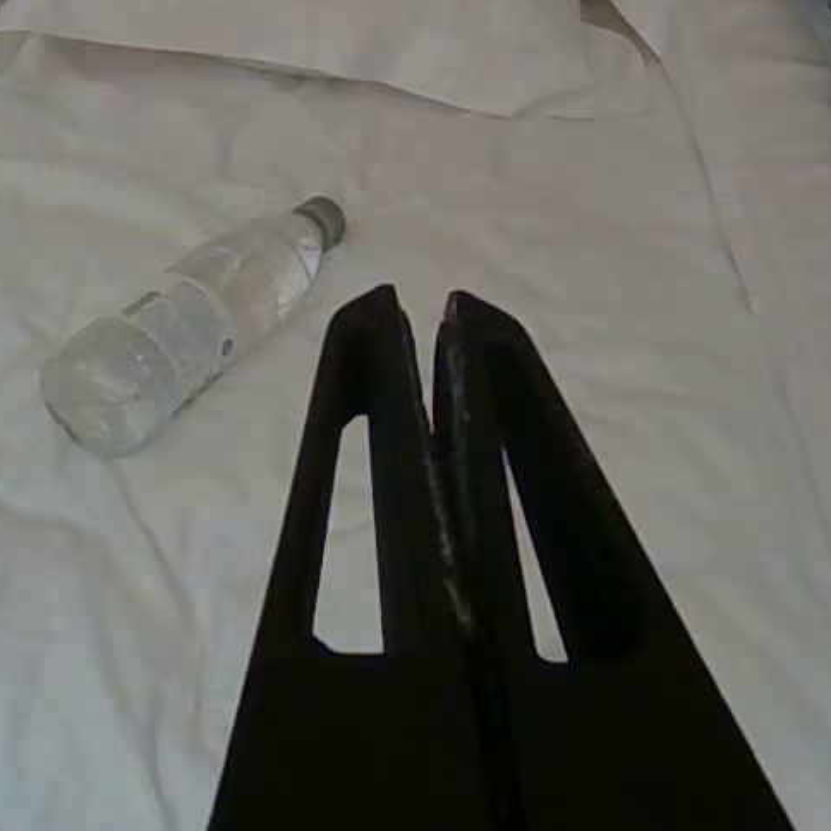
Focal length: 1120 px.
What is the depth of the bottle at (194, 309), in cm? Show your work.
Actual span: about 6.0 cm
Opposite edges: (163, 275), (238, 358)
Apparent span = sqrt((238 - 163)^2 + (358 - 275)^2) = 112 px
Distance from the camera = focal length * actual span / apparent span = 1120 * 6.0 / 112 = 60.0 cm
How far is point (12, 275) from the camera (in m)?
0.665
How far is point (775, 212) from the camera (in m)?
0.658
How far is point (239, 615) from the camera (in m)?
0.508
